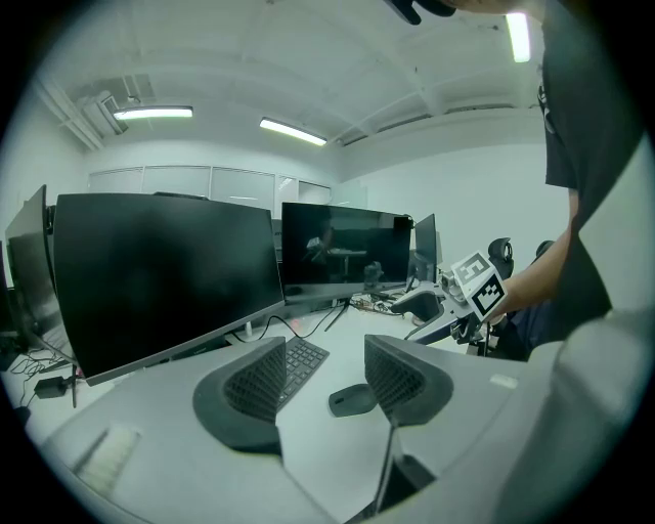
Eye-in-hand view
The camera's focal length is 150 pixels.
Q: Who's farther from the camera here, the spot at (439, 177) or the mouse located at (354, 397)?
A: spot at (439, 177)
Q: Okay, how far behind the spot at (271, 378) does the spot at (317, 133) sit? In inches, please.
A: 113.8
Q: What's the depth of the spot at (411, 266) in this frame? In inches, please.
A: 41.1
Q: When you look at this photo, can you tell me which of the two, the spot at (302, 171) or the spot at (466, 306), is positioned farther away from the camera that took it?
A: spot at (302, 171)
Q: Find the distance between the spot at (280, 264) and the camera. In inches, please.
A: 20.5
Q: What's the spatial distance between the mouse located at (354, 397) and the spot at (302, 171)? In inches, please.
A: 145.7
